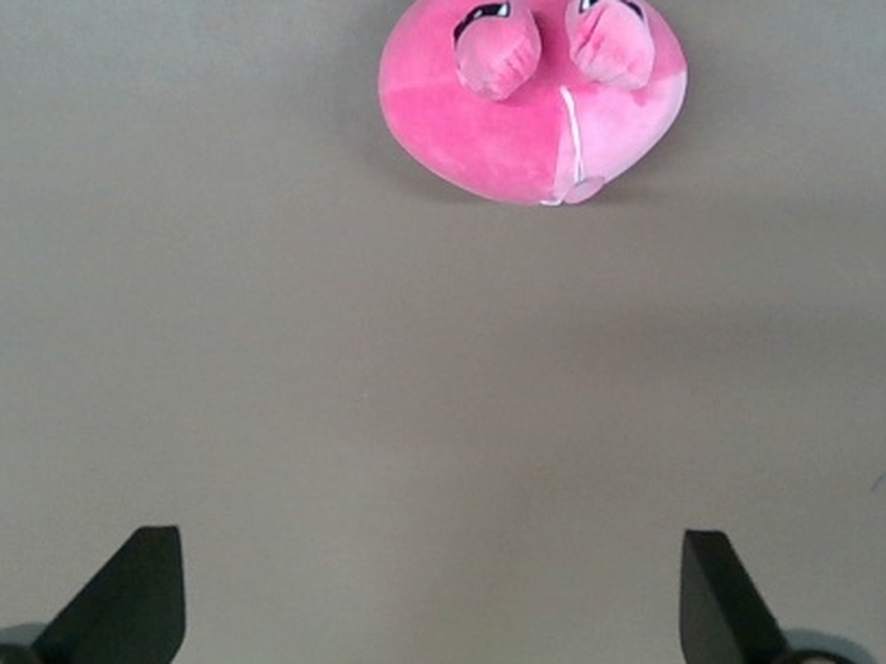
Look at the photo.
Input: How far must I translate sideways so my jaws align with the pink toy at <533, 84> in centimeters? Don't guess: give "none" if it isn't shown.
Output: 3.7 cm to the right
